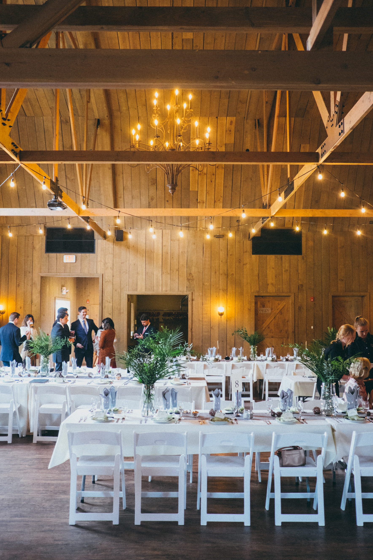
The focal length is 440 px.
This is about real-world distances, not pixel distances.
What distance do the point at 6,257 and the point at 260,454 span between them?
944 centimetres

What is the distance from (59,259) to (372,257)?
872cm

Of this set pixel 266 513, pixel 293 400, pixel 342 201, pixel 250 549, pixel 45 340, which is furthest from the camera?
pixel 342 201

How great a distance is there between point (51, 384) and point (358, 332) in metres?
4.60

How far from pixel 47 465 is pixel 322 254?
30.8 feet

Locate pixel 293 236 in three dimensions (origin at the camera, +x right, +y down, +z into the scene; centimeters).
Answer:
(300, -122, 1228)

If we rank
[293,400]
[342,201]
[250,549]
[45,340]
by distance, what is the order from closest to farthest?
[250,549] → [293,400] → [45,340] → [342,201]

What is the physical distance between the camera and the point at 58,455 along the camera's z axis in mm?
4150

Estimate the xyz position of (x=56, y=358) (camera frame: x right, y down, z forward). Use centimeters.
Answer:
(-228, 138, 770)

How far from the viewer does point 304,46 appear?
6.89 metres

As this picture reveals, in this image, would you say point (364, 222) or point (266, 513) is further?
point (364, 222)

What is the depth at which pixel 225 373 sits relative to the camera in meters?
8.51

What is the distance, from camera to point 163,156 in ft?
21.2

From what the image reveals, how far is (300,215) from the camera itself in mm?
9830

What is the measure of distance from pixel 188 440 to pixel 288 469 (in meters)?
0.93

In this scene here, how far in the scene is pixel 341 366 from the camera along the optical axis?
15.6ft

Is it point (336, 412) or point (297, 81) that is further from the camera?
point (336, 412)

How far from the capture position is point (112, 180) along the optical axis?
38.5 feet

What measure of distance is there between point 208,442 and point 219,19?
15.6ft

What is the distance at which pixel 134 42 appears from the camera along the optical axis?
9.82m

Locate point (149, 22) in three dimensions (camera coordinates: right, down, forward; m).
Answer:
(-0.44, -3.09, 5.25)

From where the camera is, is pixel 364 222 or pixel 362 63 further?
pixel 364 222

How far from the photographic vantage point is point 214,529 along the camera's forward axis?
3654mm
